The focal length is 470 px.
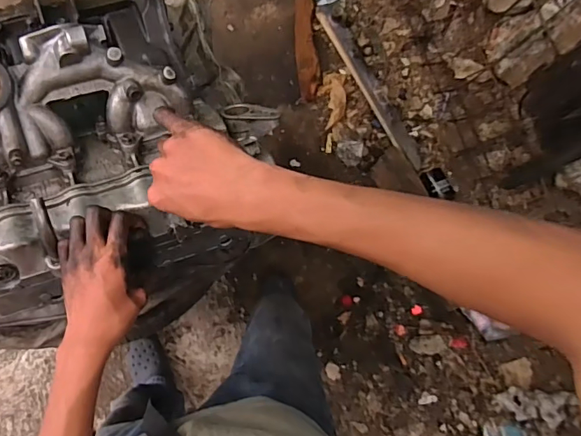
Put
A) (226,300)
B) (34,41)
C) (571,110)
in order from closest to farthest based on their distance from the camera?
(34,41), (571,110), (226,300)

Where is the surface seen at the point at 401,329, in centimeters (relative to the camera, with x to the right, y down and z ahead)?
(27.9, 29.9, 136.8)

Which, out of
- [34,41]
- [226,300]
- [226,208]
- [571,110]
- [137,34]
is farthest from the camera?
[226,300]

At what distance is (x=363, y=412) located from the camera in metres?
1.33

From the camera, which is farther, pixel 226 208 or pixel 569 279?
pixel 226 208

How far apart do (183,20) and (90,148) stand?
0.42m

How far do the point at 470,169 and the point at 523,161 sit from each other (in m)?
0.13

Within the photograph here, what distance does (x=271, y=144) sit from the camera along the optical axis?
1390mm

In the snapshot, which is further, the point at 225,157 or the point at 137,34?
the point at 137,34

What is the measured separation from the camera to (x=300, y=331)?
800mm

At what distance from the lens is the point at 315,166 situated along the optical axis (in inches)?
56.27

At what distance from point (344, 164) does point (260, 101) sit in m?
0.31

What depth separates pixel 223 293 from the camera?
4.291ft

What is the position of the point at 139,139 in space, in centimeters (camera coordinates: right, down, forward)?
(-17.1, -8.9, 50.4)

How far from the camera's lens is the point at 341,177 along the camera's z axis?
1443 mm

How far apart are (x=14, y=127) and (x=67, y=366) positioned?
0.821 feet

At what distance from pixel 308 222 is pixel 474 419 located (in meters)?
1.21

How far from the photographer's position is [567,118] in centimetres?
116.8

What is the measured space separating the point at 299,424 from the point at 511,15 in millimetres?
1115

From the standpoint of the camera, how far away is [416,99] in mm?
1454

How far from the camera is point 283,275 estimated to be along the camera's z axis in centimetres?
133.5

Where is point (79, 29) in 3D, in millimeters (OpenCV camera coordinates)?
(-216, -194, 446)

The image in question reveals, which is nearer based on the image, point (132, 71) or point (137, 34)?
point (132, 71)
